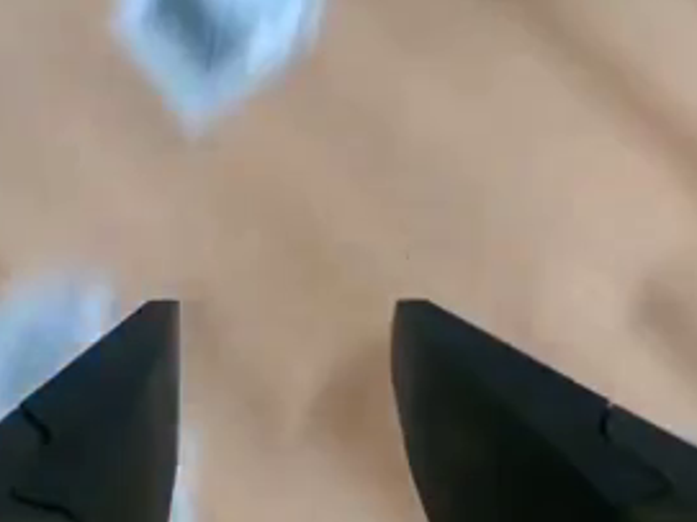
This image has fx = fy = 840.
The square packet located at (209, 3) — depth?
approx. 25.5 centimeters
Please report the distance between the lens and the surface at (132, 271).
approx. 25.3 centimeters
i need the depth for the surface at (11, 402)
approx. 24.9 centimeters
Guess how far the surface at (153, 9) is from the lens.
approx. 25.4 centimeters
What's the depth to the surface at (281, 135)?
approx. 25.6 centimeters
How far does the surface at (423, 93) lie from the point of view of this shot?
approx. 25.9 centimeters
